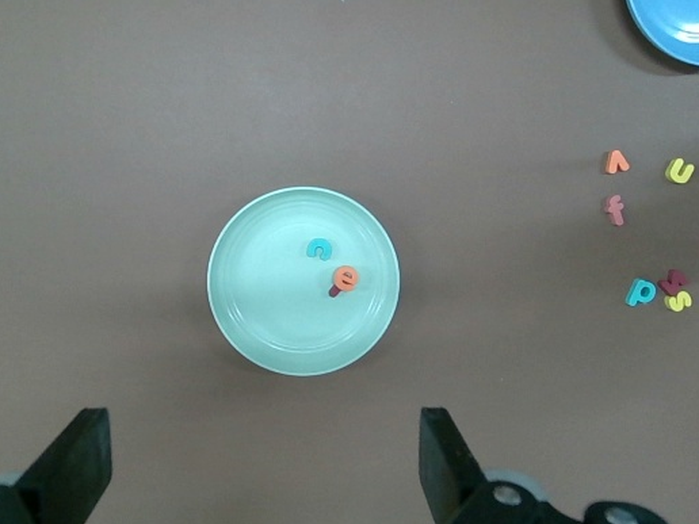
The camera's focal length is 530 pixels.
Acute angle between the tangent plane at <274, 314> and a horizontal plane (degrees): 2
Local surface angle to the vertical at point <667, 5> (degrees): 87
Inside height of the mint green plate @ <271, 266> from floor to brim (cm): 2
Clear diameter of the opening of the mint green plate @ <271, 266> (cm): 18
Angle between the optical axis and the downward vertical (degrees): 12
